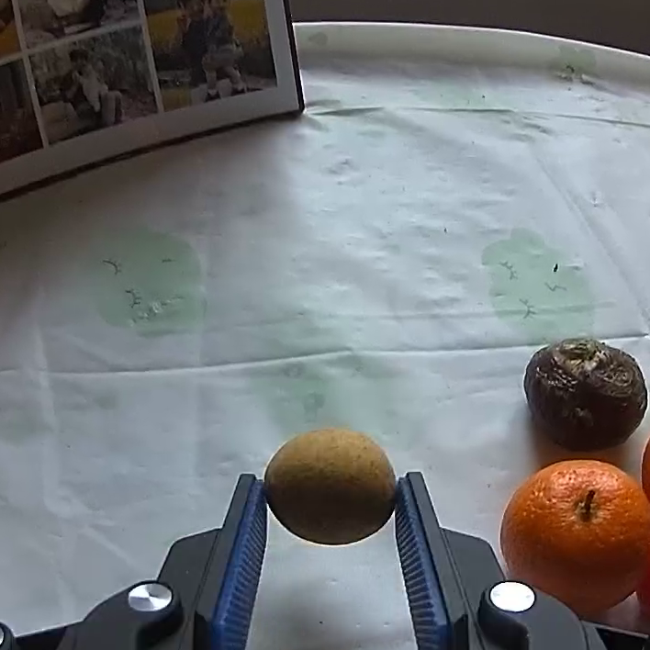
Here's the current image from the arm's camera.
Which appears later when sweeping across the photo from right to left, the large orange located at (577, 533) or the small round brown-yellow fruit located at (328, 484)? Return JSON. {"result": "the small round brown-yellow fruit"}
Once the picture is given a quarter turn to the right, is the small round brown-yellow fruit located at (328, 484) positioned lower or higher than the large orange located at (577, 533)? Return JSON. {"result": "higher"}
